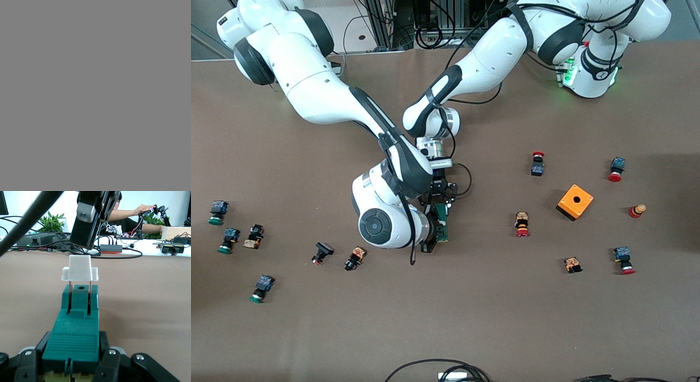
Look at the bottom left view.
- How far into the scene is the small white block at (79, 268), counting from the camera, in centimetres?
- Roughly 17.0 centimetres from the viewpoint.
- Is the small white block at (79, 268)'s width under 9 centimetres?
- Yes.
